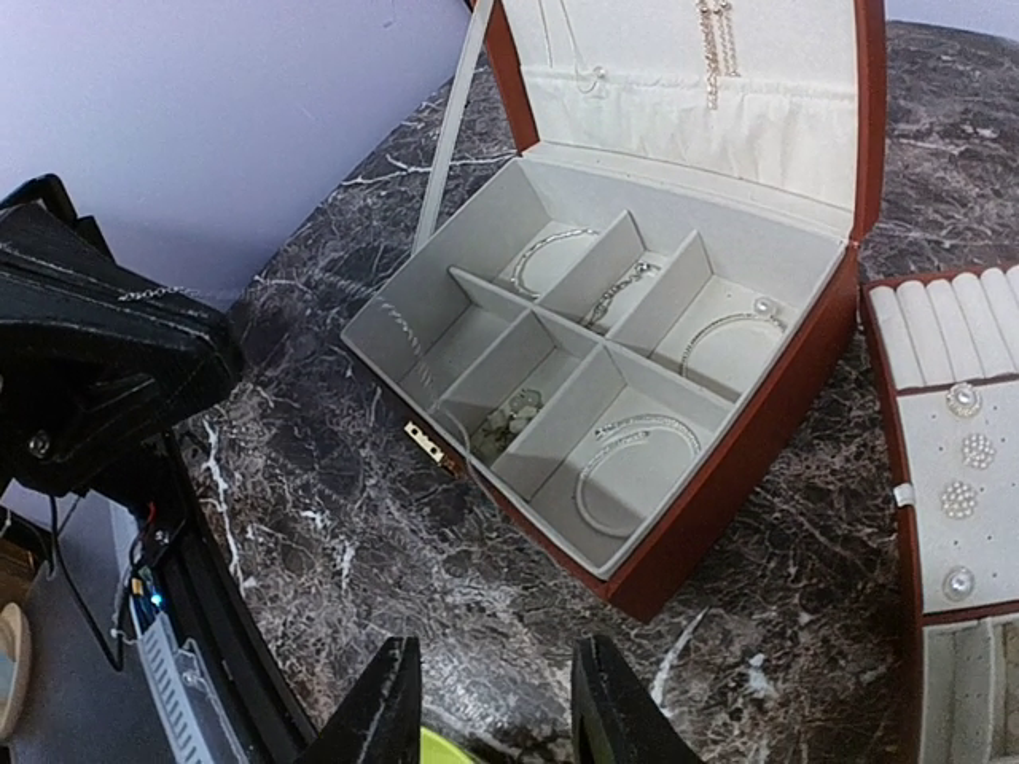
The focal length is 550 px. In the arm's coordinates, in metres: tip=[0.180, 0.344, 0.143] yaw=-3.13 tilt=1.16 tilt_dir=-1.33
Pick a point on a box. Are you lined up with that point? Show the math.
Box: at (634, 194)
Going straight down, the gripper lands at: (652, 695)
Offset right in the picture: about 0.043 m (as if seen from straight overhead; perspective puts the point's pixel left of the landing spot)
Offset up in the picture: about 0.238 m
Picture right, in the arm's axes = (cos(yaw), sin(yaw)) = (cos(-3.13), sin(-3.13)) = (-1.000, -0.012)
Picture up, in the arm's axes = (-sin(yaw), cos(yaw)) = (0.012, -1.000)
Move = offset right * picture right + offset up * picture up = 0.043 * (-1.000, -0.012) + 0.238 * (0.012, -1.000) = (-0.040, -0.239) m
New position = tip + move = (0.180, 0.344) + (-0.040, -0.239) = (0.140, 0.105) m
Length of the move = sqrt((-0.040)^2 + (-0.239)^2) = 0.242 m
Lined up (within 0.02 m)? 0.242 >= 0.02, so no
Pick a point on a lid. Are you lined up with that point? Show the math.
Lid: at (602, 75)
Going straight down, the gripper lands at: (652, 695)
Offset right in the picture: about 0.053 m (as if seen from straight overhead; perspective puts the point's pixel left of the landing spot)
Offset up in the picture: about 0.273 m
Picture right, in the arm's axes = (cos(yaw), sin(yaw)) = (cos(-3.13), sin(-3.13)) = (-1.000, -0.012)
Picture up, in the arm's axes = (-sin(yaw), cos(yaw)) = (0.012, -1.000)
Move = offset right * picture right + offset up * picture up = 0.053 * (-1.000, -0.012) + 0.273 * (0.012, -1.000) = (-0.050, -0.274) m
New position = tip + move = (0.180, 0.344) + (-0.050, -0.274) = (0.130, 0.070) m
Length of the move = sqrt((-0.050)^2 + (-0.274)^2) = 0.279 m
Lined up (within 0.02 m)? 0.279 >= 0.02, so no
